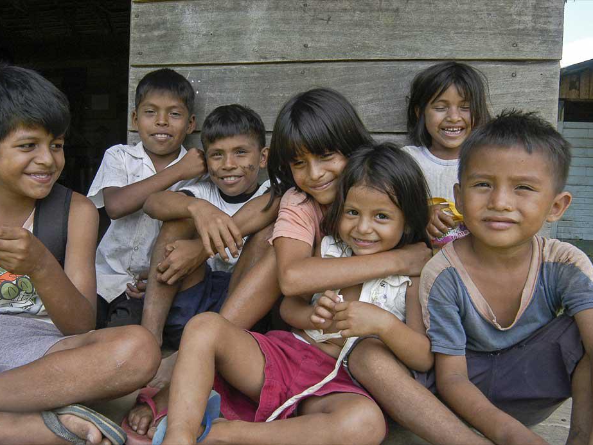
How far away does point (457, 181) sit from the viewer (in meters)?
2.35

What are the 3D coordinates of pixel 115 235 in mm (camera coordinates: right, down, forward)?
(-873, 63, 2696)

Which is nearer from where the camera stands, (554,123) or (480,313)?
(480,313)

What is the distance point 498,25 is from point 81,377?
7.25 feet

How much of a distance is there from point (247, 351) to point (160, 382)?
432 millimetres

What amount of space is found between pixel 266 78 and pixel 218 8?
0.43 m

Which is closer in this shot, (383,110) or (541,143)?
(541,143)

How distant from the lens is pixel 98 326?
2.51 meters

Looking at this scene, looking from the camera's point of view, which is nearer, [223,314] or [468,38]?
[223,314]

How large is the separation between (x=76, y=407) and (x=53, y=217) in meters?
0.67

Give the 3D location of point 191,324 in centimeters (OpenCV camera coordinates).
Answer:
(-29, 28, 155)

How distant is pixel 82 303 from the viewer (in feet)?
5.64

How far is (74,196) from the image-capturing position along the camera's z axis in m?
1.94

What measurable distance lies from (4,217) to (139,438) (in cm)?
88

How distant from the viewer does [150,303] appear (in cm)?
224

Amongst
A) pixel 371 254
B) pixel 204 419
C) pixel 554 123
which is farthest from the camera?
pixel 554 123

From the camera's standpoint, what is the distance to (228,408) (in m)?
1.72

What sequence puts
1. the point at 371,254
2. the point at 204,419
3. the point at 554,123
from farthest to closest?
1. the point at 554,123
2. the point at 371,254
3. the point at 204,419

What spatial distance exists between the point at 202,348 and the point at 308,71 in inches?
63.9

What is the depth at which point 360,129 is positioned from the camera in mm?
2183

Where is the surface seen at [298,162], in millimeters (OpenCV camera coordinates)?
(6, -220, 2079)

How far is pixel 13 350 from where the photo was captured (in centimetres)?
168

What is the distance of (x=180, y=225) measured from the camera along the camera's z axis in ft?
7.55
